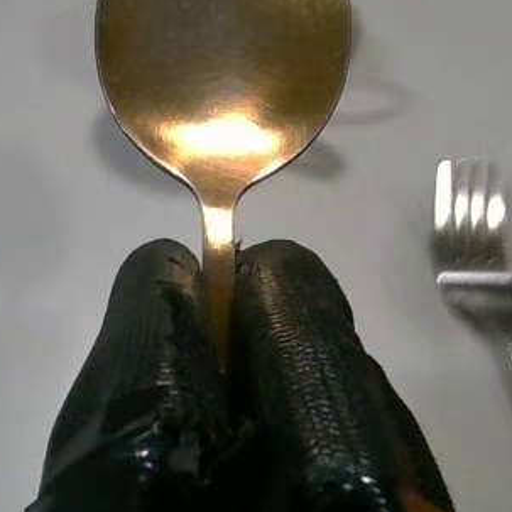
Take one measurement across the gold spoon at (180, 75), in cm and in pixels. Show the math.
Physical size: about 4.3 cm
Edge pixels: (96, 40), (317, 133)
Size in the image = sqrt((317 - 96)^2 + (133 - 40)^2) = 240 px
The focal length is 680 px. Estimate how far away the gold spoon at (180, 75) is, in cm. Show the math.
Distance from the camera = focal length * physical size / size in the image = 680 * 4.3 / 240 = 12.2 cm
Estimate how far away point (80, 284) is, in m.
0.236
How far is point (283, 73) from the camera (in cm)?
11.7
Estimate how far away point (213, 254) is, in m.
0.106
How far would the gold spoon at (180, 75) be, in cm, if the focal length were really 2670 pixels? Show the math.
Distance from the camera = focal length * physical size / size in the image = 2670 * 4.3 / 240 = 47.8 cm
